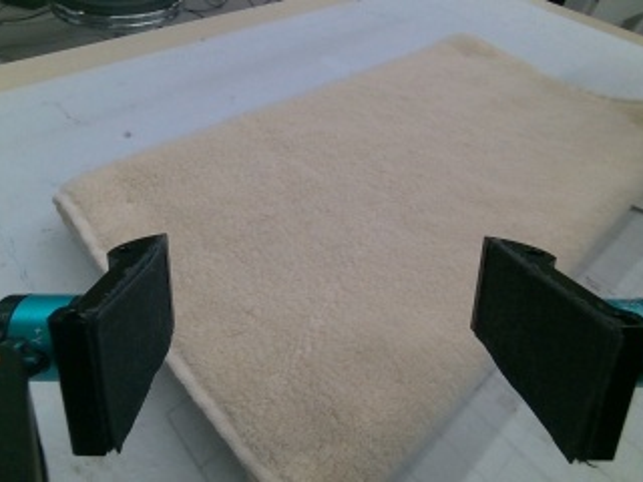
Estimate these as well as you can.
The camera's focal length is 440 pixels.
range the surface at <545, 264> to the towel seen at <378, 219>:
13 cm
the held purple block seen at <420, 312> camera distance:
Not in frame
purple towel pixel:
Not in frame
